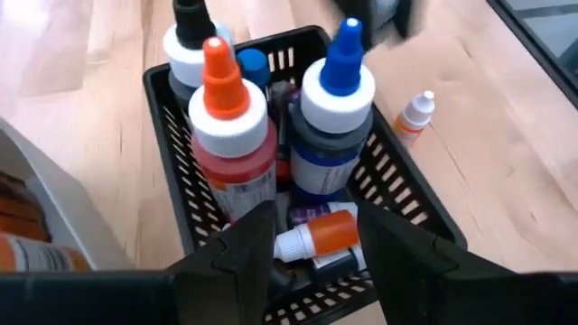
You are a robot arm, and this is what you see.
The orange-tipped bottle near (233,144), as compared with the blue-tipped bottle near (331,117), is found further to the left in the image.
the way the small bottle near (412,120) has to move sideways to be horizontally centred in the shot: left.
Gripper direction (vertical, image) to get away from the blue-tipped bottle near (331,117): down.
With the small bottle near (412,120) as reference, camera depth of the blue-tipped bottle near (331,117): closer.
